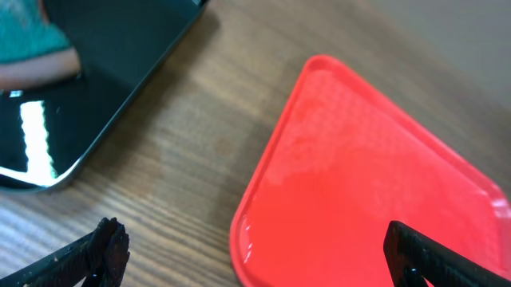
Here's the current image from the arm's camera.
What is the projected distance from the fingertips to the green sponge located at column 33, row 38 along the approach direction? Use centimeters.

12.2 centimeters

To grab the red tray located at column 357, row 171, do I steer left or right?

right

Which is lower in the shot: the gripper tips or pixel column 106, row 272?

pixel column 106, row 272

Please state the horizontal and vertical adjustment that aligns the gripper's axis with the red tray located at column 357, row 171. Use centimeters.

right: 12.2 centimeters / down: 9.3 centimeters

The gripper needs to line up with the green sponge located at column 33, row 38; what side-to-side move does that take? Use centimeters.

left: 15.5 centimeters

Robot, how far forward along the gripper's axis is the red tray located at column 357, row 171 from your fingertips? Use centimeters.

19.4 centimeters

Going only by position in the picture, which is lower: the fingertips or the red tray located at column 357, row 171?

the fingertips

